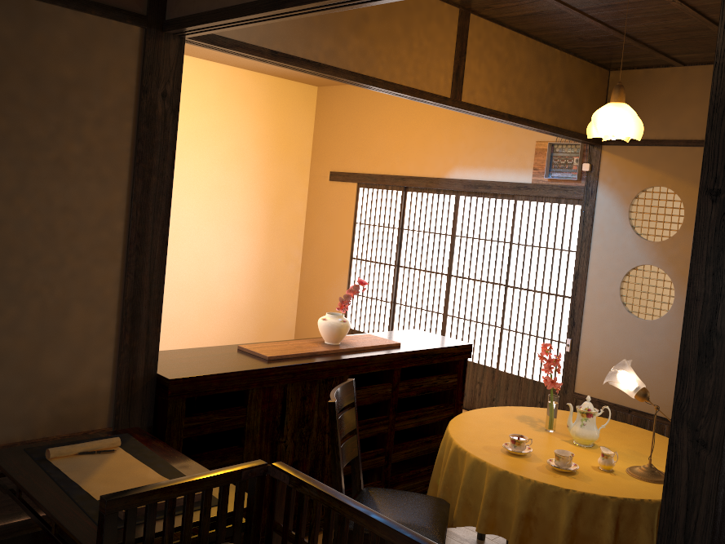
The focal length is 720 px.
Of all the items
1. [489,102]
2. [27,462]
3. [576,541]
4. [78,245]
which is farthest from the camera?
[489,102]

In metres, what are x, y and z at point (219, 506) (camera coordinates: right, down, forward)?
(-0.45, 0.73, 2.29)

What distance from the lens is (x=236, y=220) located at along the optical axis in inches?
301

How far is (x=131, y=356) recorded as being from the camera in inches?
122

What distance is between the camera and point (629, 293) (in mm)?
6625

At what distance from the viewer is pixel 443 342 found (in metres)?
4.64

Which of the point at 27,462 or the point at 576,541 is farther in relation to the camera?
the point at 576,541

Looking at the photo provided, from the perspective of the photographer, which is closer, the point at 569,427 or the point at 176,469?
the point at 176,469

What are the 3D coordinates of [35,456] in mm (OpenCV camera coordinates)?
(-1187, 668, 2653)

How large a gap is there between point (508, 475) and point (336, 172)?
17.0 ft

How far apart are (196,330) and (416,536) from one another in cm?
583

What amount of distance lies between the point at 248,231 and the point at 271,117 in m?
1.26

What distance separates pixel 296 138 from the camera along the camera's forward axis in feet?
26.4

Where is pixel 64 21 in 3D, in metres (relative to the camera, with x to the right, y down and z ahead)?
(-1.14, -0.96, 2.72)

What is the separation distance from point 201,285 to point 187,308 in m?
0.28

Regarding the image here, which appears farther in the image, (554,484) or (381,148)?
(381,148)

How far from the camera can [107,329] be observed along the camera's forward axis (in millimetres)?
3030

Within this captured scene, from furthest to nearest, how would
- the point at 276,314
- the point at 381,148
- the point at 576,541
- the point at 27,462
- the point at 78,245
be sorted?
the point at 276,314 → the point at 381,148 → the point at 576,541 → the point at 78,245 → the point at 27,462

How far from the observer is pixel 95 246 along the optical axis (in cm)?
294

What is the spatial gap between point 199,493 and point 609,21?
3589mm

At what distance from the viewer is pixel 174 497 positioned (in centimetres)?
215

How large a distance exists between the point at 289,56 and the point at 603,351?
3.63 m

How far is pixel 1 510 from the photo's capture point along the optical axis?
282cm
